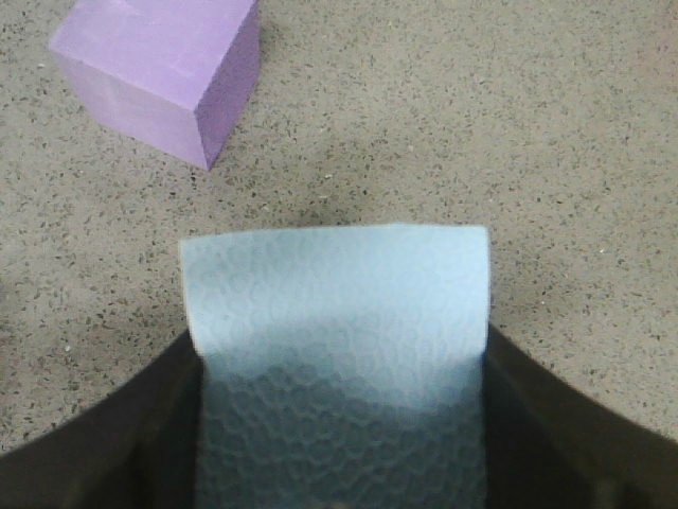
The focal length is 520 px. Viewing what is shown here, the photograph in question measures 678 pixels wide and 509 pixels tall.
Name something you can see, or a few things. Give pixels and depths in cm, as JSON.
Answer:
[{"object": "held blue block", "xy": [334, 308], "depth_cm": 9.7}]

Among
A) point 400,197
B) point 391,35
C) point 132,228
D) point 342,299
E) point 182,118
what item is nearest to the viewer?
point 342,299

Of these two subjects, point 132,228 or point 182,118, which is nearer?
point 182,118

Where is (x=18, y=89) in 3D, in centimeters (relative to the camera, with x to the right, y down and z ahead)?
(-15.2, -6.7, 24.8)

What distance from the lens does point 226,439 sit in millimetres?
95

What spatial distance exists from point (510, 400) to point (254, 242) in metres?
0.052

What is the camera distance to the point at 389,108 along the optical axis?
27.6 cm

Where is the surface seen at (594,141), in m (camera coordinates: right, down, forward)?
(0.141, -0.049, 0.290)

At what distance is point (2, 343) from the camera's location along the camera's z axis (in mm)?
217

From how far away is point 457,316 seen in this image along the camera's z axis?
9.8cm

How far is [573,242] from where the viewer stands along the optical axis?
271 mm

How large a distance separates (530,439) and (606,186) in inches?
9.53

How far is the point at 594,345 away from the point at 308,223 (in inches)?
6.01

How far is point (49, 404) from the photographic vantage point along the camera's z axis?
0.214 m

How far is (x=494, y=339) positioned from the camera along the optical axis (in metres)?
0.102

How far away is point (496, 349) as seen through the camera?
0.322 feet

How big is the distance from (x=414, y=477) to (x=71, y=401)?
0.175 m

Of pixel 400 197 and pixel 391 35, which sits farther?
pixel 391 35
